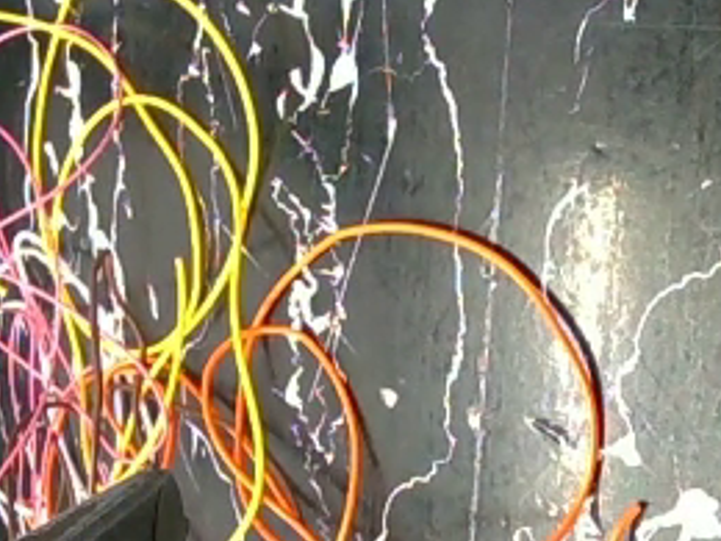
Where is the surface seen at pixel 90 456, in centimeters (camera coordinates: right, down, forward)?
(-8.5, 6.0, 35.6)

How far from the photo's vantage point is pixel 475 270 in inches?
8.83

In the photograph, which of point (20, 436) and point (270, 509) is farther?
point (20, 436)

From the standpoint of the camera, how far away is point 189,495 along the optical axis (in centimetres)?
32.2

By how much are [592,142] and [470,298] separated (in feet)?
0.15

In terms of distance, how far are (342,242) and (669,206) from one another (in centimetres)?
9.1

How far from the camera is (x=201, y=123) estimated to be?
0.964 feet

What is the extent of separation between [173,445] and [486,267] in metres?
0.12

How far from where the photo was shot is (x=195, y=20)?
11.46 inches

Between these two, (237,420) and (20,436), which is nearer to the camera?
(237,420)

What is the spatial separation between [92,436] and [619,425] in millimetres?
208

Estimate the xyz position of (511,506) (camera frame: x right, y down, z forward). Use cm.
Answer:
(3.2, 4.9, 22.3)

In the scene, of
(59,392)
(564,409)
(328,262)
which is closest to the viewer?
(564,409)

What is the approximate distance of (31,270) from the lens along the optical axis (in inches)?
14.98

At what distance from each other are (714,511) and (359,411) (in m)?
0.10

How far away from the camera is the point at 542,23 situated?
20.4 centimetres

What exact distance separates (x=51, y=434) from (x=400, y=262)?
0.19 meters

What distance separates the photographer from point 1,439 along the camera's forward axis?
42.1cm

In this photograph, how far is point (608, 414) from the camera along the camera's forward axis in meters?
0.20

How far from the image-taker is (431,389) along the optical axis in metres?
0.24

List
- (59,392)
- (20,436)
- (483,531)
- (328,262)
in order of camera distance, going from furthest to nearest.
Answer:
(20,436) > (59,392) > (328,262) > (483,531)

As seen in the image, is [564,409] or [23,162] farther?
[23,162]

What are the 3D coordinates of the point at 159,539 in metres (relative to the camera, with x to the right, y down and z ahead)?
(-0.026, 0.035, 0.142)
